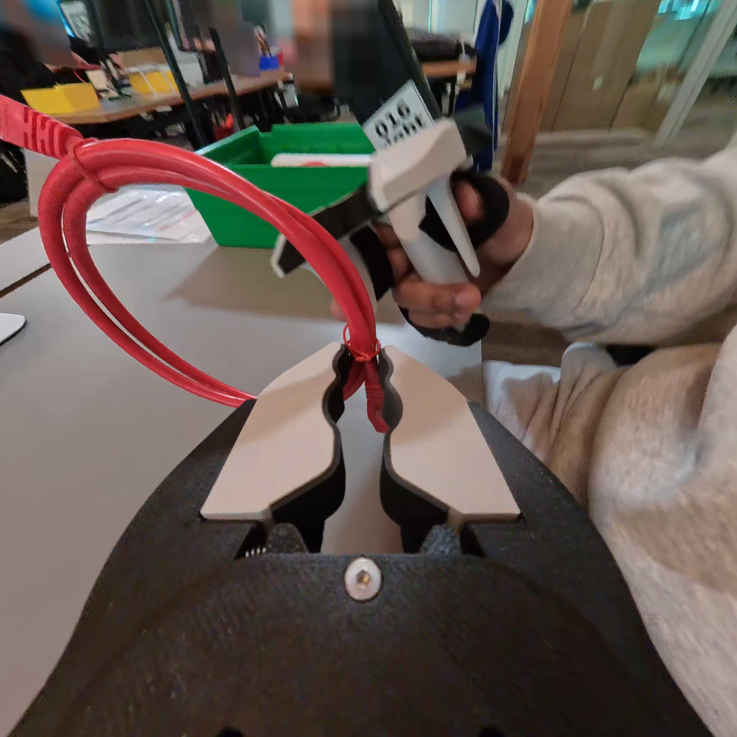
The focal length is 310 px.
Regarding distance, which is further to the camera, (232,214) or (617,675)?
(232,214)

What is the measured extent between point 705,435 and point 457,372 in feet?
0.46

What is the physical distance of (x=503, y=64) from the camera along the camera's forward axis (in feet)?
13.94

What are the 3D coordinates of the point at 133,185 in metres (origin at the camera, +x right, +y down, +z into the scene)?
(-0.513, -0.397, 0.673)

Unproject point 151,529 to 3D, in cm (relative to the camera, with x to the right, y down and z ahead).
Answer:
(-4.3, 3.2, 6.1)

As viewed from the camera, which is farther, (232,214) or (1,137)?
(232,214)

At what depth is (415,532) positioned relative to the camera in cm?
7.4

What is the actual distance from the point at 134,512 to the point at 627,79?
4.75 m

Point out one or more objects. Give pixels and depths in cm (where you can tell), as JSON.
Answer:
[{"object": "coiled red cable", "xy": [191, 175]}, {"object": "grey table", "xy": [119, 399], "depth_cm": 25.9}, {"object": "grey sleeve", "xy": [598, 247], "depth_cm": 22.4}, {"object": "green bin", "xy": [279, 191]}]

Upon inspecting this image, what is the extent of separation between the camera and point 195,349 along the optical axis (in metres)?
0.29

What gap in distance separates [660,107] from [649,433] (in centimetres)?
462.9

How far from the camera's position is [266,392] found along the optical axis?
0.319 ft

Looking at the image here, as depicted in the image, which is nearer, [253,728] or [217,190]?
[253,728]

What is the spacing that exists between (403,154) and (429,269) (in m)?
0.09

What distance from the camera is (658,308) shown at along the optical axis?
0.778ft

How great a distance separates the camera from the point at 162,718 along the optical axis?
0.123 feet

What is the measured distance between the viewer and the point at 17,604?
0.17m

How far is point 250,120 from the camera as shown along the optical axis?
11.594ft
